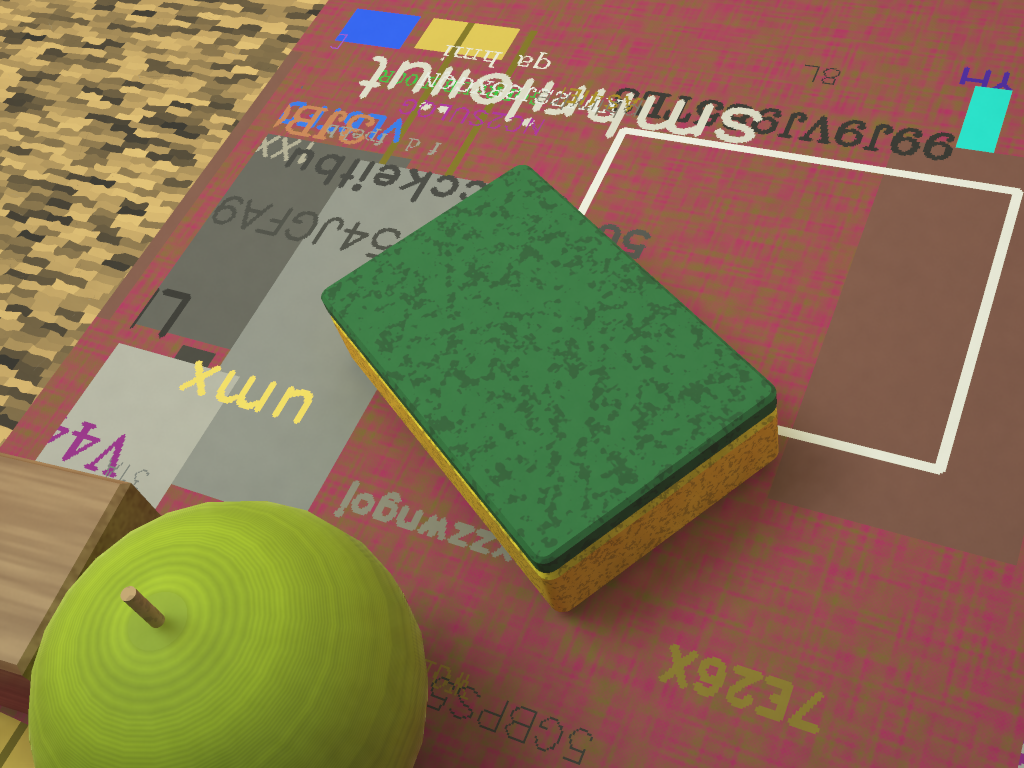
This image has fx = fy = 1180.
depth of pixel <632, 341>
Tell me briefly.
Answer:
That's 25.0 centimetres.
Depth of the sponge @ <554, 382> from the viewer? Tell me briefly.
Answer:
24.8 centimetres or so.
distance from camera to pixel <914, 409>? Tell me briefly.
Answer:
Depth: 25.6 centimetres.
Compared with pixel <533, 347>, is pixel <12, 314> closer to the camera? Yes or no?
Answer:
No
